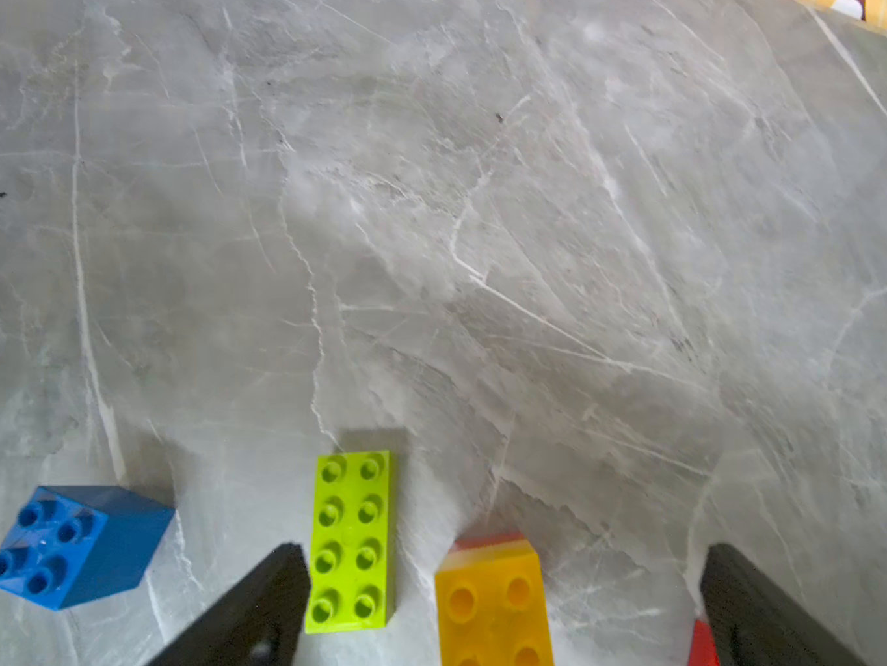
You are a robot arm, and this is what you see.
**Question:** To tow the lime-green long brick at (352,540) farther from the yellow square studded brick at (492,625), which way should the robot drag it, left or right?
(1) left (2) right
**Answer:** (1)

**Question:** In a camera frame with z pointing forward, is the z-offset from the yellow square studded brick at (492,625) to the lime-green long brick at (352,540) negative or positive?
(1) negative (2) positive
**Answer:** (2)

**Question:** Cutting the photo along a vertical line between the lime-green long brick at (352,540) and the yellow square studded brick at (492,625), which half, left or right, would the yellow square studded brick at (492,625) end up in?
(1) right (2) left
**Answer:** (1)

